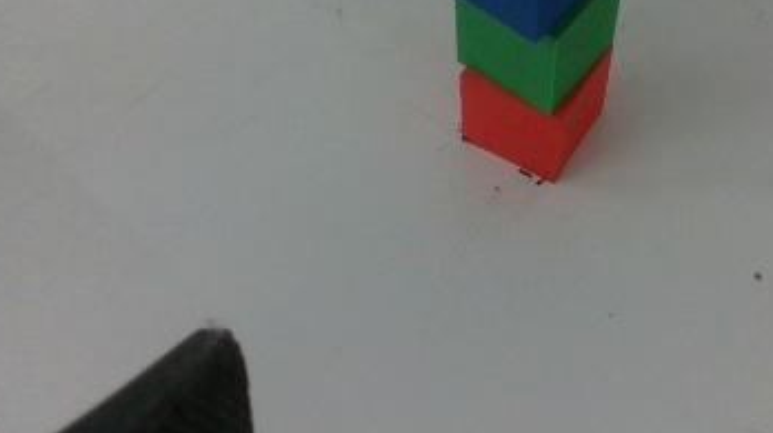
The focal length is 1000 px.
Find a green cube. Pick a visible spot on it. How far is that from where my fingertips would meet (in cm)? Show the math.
Where the fingertips would meet: at (558, 407), depth: about 11.9 cm
Green cube: at (538, 67), depth: about 40.1 cm
Forward = object depth - fingertip depth = 40.1 - 11.9 = 28.2 cm
Right of the fingertips: about 0.8 cm
Down from the fingertips: about -6.1 cm
Distance = sqrt(forward^2 + right^2 + down^2) = sqrt(28.2^2 + 0.8^2 + (-6.1)^2) = 28.9 cm
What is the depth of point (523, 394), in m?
0.41
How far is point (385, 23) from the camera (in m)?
0.52
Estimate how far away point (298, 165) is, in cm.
46.9
